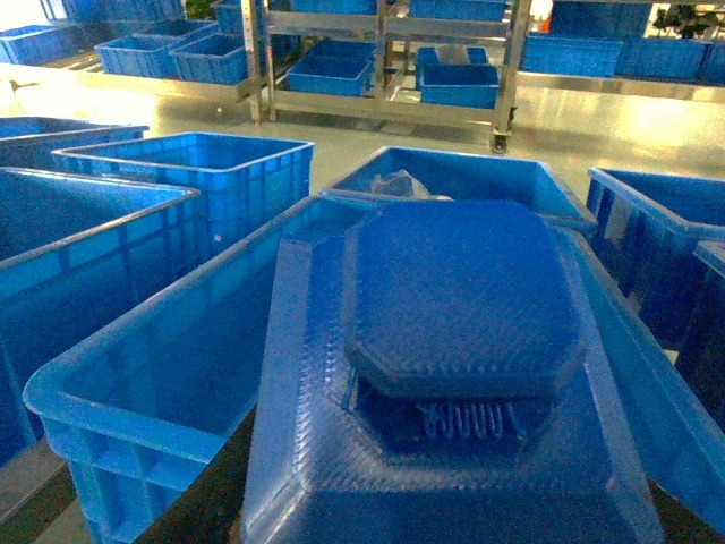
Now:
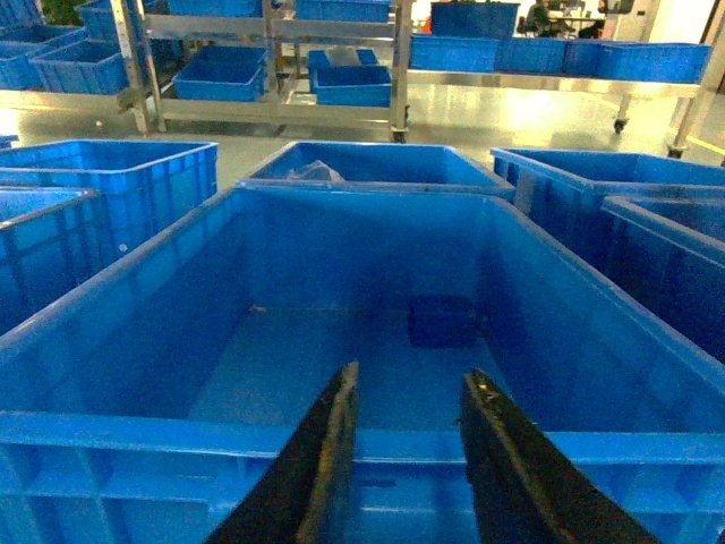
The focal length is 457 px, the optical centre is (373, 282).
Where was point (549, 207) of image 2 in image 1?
[639, 244]
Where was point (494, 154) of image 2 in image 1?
[592, 175]
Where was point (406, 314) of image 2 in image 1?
hidden
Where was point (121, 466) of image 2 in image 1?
[163, 461]
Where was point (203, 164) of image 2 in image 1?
[298, 163]
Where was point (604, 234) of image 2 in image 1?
[693, 283]
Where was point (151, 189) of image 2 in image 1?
[247, 187]
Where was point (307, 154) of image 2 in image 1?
[396, 160]
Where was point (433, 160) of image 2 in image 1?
[523, 178]
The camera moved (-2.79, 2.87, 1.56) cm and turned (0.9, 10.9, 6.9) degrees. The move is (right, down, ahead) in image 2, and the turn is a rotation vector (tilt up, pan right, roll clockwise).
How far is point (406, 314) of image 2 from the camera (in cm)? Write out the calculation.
Match in image 1: hidden, so can't triangulate
Depth by eye: about 57.4 cm
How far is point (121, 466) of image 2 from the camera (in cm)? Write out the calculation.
Match in image 1: (163, 461)
Lens distortion: small
Without the rotation = (163, 461) rotated by (-0.9, -10.9, -6.9) degrees = (72, 522)
Shift in y = 522 - 466 = 56 px
Pixels from centre = 522 - 282 = 240 px
Depth = (focal length * move down - pixels from centre * move ahead) / shift = (457 * 2.87 - 240 * 1.56) / 56 = (1311.59 - 374.4) / 56 = 937.19 / 56 = 16.7 cm
